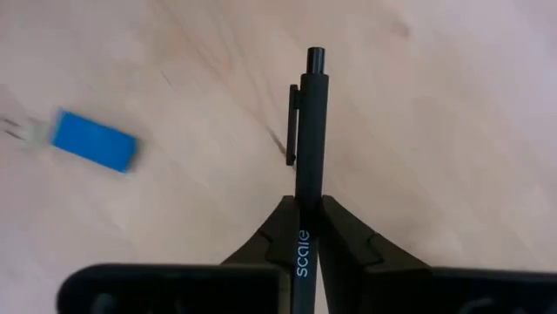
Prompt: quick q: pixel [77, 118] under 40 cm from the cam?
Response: yes

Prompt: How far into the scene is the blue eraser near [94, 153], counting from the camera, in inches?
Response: 5.9 in

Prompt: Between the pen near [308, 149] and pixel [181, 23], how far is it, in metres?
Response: 0.107 m

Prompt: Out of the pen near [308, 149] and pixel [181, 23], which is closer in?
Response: the pen near [308, 149]

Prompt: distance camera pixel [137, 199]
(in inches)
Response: 6.1 in

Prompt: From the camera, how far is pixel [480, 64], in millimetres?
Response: 145 mm

